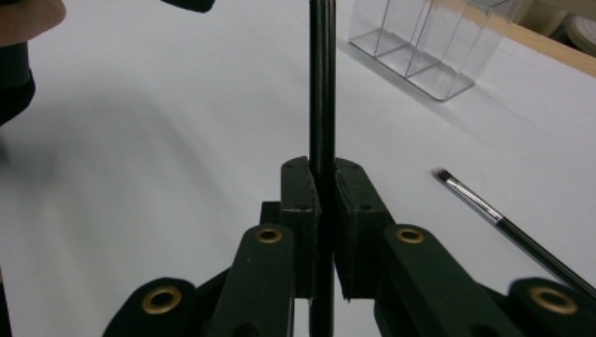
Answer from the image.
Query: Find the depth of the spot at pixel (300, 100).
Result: 11.1 in
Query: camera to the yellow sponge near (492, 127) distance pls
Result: I can't find the yellow sponge in this picture.
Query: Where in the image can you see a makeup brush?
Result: (321, 83)
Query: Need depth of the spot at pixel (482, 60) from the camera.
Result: 11.0 in
